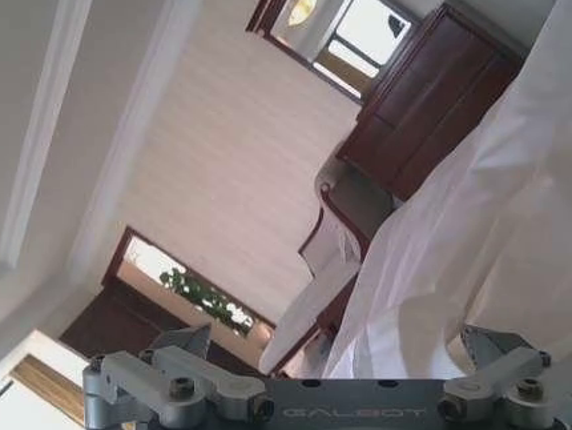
What's the depth to the spot at pixel 403,89?
(1) 5.57 m
(2) 2.98 m
(3) 19.54 m
(4) 10.44 m

2

For this photo, is the spot at pixel 528,191 or the spot at pixel 1,365 closer to the camera?
(1) the spot at pixel 528,191
(2) the spot at pixel 1,365

1

Along the viewing direction, how far away is the spot at pixel 44,29?
(1) 4.06 m
(2) 2.81 m

2

From where this photo was taken, how far away is the spot at pixel 479,285?
(1) 0.48 m
(2) 0.29 m
(3) 0.81 m

1

I'd like the distance from the camera to the spot at pixel 153,17.
(1) 2.18 m
(2) 3.59 m

2

What depth would a depth sensor at the camera report for the spot at pixel 205,47?
(1) 5.91 m
(2) 3.73 m
(3) 9.36 m
(4) 14.84 m

2

Estimate how far the spot at pixel 1,365 lies from the spot at pixel 528,191 in the physical scene.
(1) 3.42 m
(2) 4.97 m

2

